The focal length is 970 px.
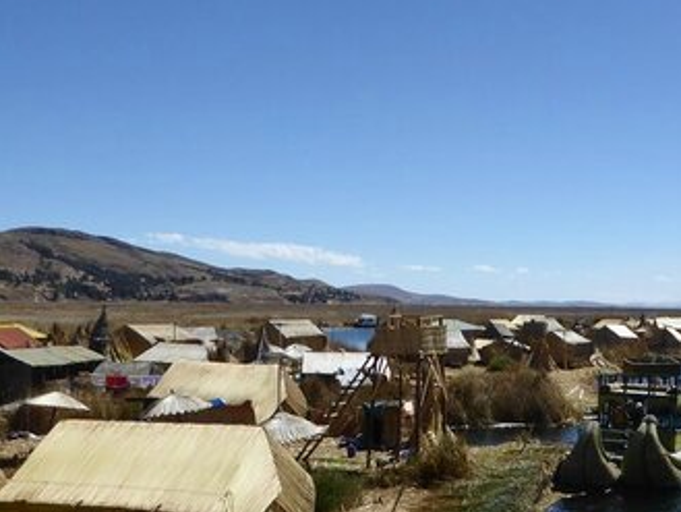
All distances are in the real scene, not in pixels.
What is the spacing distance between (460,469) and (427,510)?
402cm

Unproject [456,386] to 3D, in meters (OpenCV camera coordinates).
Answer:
(5.18, 5.85, 42.55)

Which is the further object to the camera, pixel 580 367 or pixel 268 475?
pixel 580 367

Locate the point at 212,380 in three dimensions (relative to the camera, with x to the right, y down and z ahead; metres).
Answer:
(-4.08, 4.13, 32.50)

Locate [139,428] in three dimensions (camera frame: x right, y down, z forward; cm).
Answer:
(-322, 285, 1641)

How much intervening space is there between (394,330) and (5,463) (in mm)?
11868

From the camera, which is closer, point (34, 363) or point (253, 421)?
point (253, 421)

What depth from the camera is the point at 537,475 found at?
95.9 ft

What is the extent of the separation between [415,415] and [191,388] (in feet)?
23.8

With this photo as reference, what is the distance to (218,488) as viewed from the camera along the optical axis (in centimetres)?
1465

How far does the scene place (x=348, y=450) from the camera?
103ft

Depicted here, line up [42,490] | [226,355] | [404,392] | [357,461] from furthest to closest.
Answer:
[226,355], [404,392], [357,461], [42,490]

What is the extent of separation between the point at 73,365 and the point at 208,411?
52.3 feet

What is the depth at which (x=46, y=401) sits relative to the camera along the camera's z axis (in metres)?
34.9

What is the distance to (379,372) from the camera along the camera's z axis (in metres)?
32.3

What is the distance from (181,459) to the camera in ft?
50.4

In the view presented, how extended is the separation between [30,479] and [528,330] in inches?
2386

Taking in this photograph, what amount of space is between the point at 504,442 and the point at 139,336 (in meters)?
30.4

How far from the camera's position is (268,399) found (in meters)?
31.9

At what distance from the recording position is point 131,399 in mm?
37383

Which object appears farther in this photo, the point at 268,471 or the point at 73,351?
the point at 73,351

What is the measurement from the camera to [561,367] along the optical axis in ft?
217

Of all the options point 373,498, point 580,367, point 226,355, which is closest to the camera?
point 373,498
